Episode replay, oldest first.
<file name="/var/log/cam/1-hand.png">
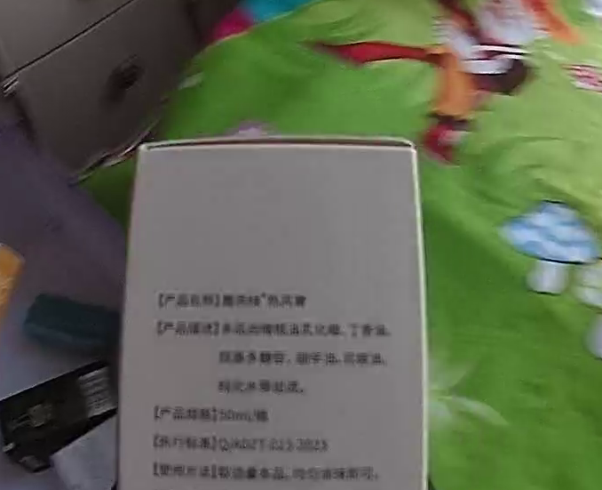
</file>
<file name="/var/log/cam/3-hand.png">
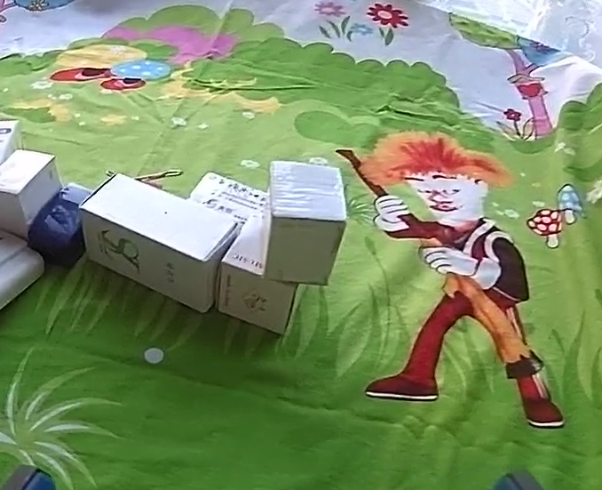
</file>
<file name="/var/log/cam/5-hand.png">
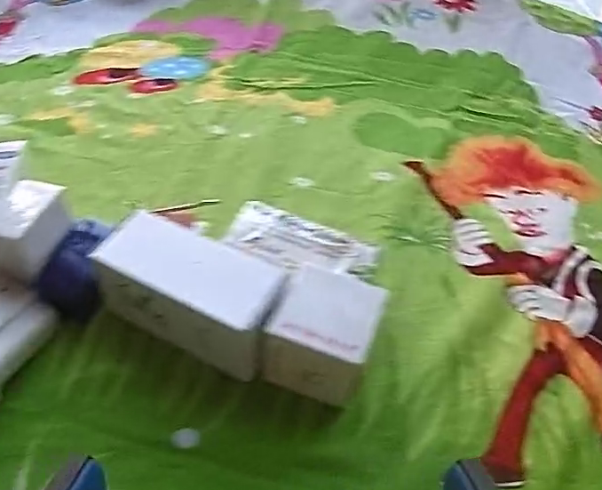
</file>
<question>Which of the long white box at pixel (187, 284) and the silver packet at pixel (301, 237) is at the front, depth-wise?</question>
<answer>The long white box.</answer>
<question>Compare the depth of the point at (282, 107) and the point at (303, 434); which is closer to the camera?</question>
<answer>The point at (303, 434).</answer>
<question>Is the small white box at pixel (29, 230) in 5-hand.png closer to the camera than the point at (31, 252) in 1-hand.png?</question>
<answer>Yes.</answer>
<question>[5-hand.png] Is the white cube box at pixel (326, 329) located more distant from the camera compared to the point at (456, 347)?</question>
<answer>No.</answer>
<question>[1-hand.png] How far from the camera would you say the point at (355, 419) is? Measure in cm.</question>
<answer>7.9 cm.</answer>
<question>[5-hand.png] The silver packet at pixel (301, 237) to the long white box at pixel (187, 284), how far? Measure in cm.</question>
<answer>6.7 cm.</answer>
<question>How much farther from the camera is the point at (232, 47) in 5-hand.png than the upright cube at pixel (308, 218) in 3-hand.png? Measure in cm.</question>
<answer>20.9 cm.</answer>
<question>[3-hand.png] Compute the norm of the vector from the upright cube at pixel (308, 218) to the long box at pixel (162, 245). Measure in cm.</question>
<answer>8.2 cm.</answer>
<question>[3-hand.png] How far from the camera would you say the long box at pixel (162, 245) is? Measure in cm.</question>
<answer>27.1 cm.</answer>
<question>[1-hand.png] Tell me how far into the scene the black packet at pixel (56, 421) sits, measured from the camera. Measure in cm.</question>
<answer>27.8 cm.</answer>
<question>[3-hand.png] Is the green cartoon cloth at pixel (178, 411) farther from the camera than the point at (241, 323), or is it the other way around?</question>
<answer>The point at (241, 323).</answer>
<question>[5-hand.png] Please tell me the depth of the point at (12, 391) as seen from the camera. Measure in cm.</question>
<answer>22.7 cm.</answer>
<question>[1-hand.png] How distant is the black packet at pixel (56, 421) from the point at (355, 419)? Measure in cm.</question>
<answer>25.9 cm.</answer>
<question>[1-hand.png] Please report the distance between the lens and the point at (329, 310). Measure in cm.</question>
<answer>8.4 cm.</answer>
